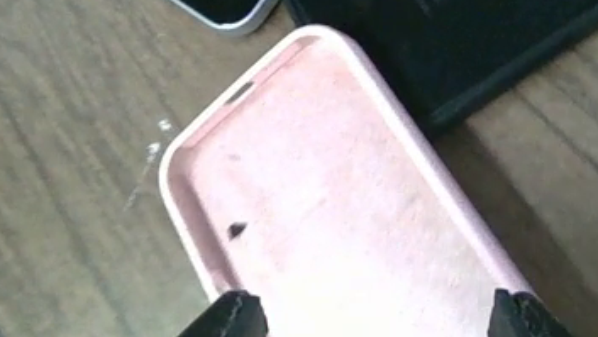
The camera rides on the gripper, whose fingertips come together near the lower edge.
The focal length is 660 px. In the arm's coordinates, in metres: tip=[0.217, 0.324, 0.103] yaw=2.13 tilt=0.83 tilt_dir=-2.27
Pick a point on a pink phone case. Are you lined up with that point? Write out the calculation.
Pink phone case: pixel (310, 198)
Where the gripper would land if it went straight down: (473, 330)
Gap right in the picture ≈ -0.045 m
Gap up in the picture ≈ 0.035 m
Picture right, in the arm's axes = (cos(yaw), sin(yaw)) = (cos(2.13), sin(2.13)) = (-0.531, 0.848)
Picture up, in the arm's axes = (-sin(yaw), cos(yaw)) = (-0.848, -0.531)
Move = gap right × picture right + gap up × picture up = -0.045 × (-0.531, 0.848) + 0.035 × (-0.848, -0.531) = (-0.006, -0.057) m
Goal = tip + move = (0.217, 0.324) + (-0.006, -0.057) = (0.211, 0.267) m
Length of the move = √((-0.006)² + (-0.057)²) = 0.057 m
Lined up (within 0.02 m)? 0.057 ≥ 0.02, so no
